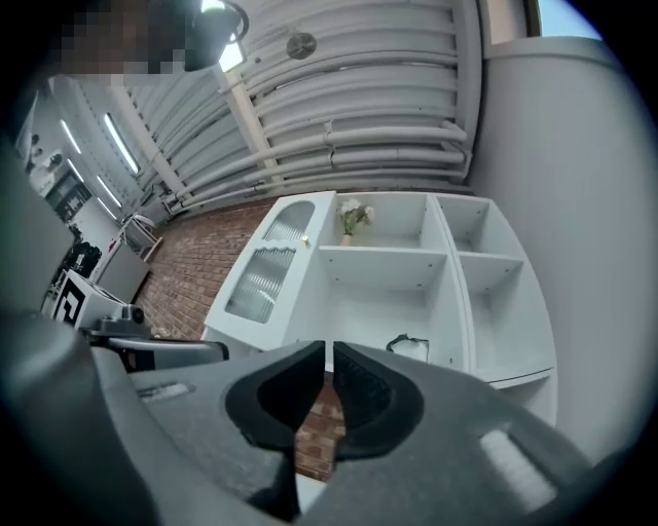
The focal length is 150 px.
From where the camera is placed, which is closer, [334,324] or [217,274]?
[334,324]

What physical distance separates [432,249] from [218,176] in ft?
7.174

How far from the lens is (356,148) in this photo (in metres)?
1.301

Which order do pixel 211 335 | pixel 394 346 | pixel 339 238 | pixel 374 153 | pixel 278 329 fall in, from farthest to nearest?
pixel 374 153
pixel 339 238
pixel 211 335
pixel 278 329
pixel 394 346

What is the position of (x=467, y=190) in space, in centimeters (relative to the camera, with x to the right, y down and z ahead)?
(133.4, -68.9, 113.9)

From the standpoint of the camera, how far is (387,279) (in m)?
0.581

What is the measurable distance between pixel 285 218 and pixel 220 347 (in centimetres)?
62.4

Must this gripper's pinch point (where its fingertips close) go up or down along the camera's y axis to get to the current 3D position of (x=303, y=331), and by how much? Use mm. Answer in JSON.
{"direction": "down", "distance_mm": 155}

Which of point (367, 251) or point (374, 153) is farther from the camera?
point (374, 153)

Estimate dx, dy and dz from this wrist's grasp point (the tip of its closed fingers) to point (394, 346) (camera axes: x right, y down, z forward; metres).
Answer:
(0.148, 0.134, 0.195)

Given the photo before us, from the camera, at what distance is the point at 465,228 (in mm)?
653

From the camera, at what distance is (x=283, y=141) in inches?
58.67

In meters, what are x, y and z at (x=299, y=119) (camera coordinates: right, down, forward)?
(-0.313, -1.474, 1.267)

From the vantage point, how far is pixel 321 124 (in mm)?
1290

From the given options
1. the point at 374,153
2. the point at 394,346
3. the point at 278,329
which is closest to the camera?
the point at 394,346

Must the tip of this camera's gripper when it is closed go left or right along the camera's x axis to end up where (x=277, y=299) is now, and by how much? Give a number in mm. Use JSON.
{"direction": "left", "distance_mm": 139}

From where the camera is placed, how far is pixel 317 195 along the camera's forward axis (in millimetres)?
720

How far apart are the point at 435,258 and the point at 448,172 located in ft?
3.807

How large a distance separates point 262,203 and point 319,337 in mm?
1616

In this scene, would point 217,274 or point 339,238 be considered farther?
point 217,274

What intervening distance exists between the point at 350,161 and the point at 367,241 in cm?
80.2

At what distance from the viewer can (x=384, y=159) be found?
1079 millimetres

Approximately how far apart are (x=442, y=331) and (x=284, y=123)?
2108 millimetres

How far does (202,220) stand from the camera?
188.8 cm

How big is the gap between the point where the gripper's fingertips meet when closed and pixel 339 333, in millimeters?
516

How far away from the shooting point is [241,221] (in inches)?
59.24

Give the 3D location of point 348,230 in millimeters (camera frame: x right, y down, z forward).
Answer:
(78, -133, 662)
